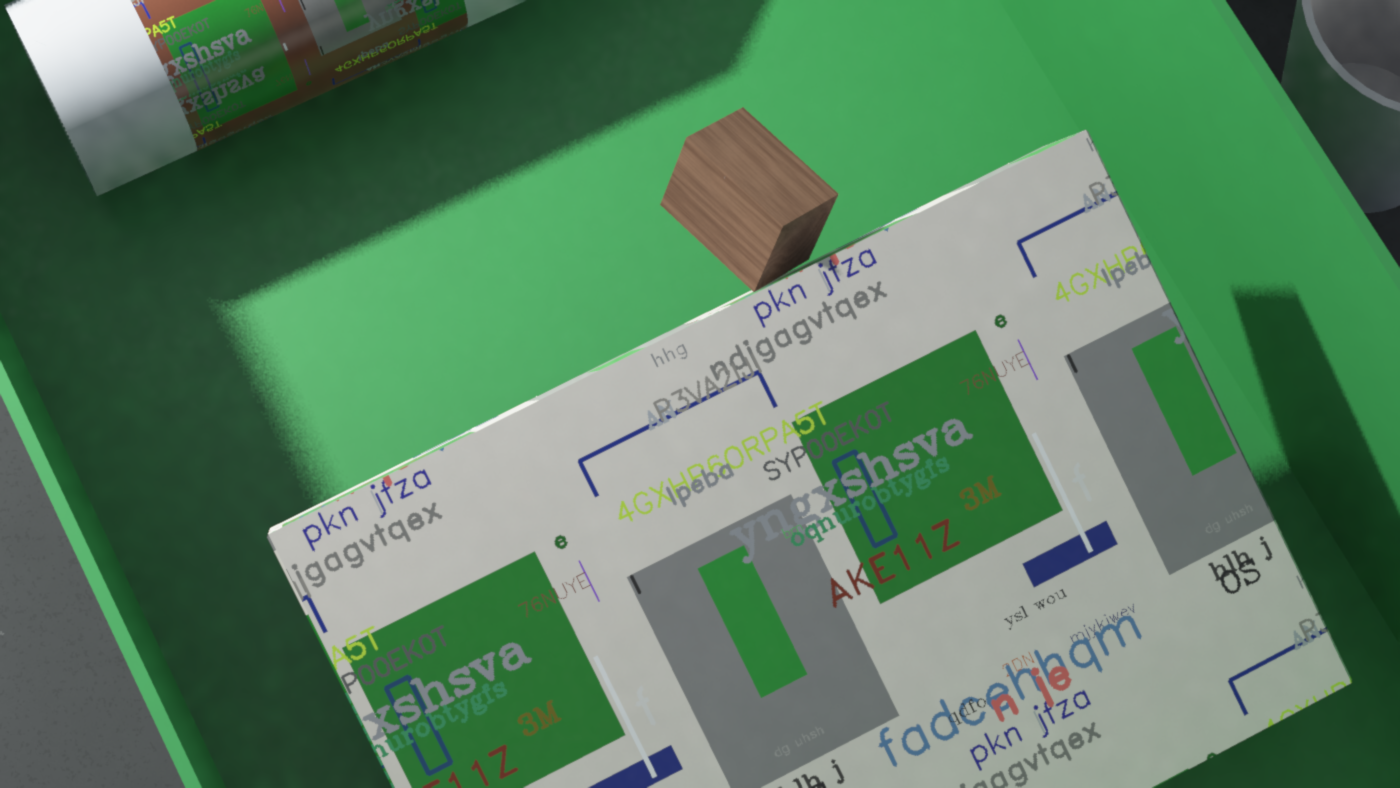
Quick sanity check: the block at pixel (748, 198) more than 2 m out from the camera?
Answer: No
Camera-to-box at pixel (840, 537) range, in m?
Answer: Roughly 0.907 m
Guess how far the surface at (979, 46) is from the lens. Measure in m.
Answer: Roughly 1.090 m
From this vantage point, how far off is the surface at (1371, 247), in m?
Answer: Roughly 0.883 m
